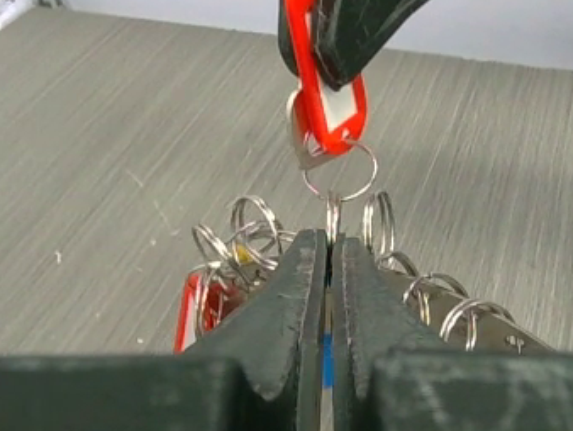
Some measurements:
| depth reading for point (168,236) | 511mm |
| front-most of point (434,243), point (382,126) | point (434,243) |
| point (129,167) distance from lens | 576mm |
| point (26,253) camera range | 521mm |
| d(point (394,218), point (168,236)) | 170mm |
